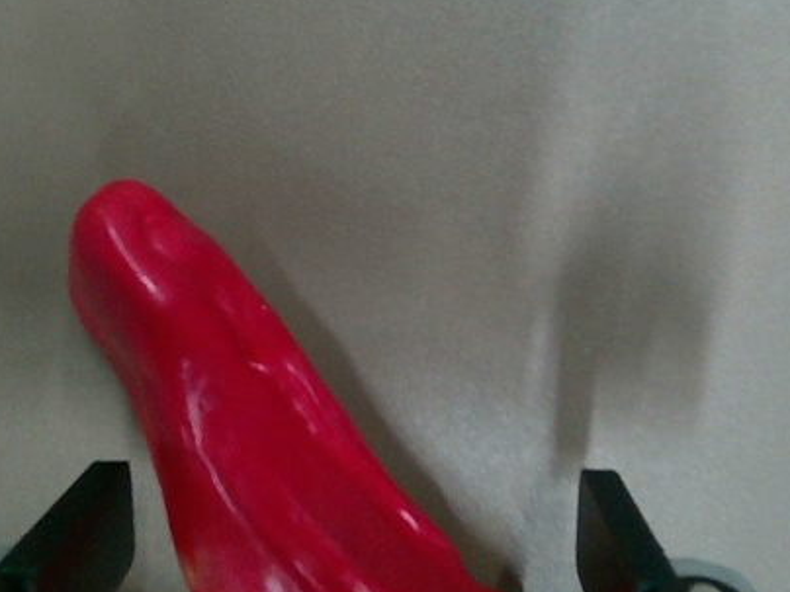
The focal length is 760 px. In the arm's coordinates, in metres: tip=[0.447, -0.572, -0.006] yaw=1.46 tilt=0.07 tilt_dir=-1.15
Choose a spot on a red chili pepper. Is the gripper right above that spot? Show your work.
Red chili pepper: at (315, 565)
Going straight down, the gripper lands at: (355, 517)
Offset right in the image ≈ -0.002 m
Offset up in the image ≈ 0.010 m, ignoring height (the point only appears below the landing spot because of the viewpoint)
Image right, in the arm's axes = (cos(yaw), sin(yaw)) = (cos(1.46), sin(1.46)) = (0.111, 0.994)
Image up, in the arm's axes = (-sin(yaw), cos(yaw)) = (-0.994, 0.111)
Move = offset right × image right + offset up × image up = -0.002 × (0.111, 0.994) + 0.010 × (-0.994, 0.111) = (-0.010, -0.001) m
New position = tip + move = (0.447, -0.572) + (-0.010, -0.001) = (0.437, -0.573) m
Distance to move = √((-0.010)² + (-0.001)²) = 0.010 m
Lined up (within 0.02 m)? 0.010 < 0.02, so yes
